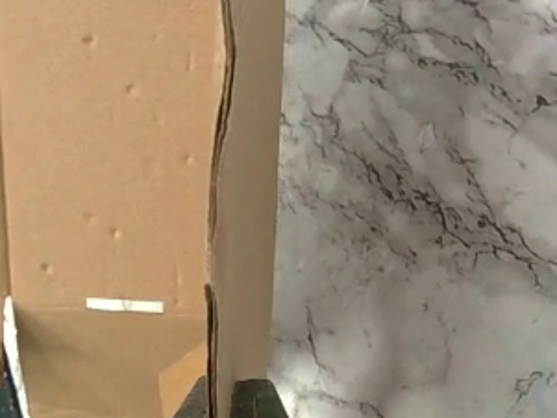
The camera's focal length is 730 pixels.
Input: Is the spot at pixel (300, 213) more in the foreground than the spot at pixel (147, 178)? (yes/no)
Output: No
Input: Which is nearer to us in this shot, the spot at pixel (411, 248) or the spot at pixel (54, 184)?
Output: The spot at pixel (54, 184)
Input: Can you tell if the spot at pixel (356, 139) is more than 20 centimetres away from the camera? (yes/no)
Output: Yes
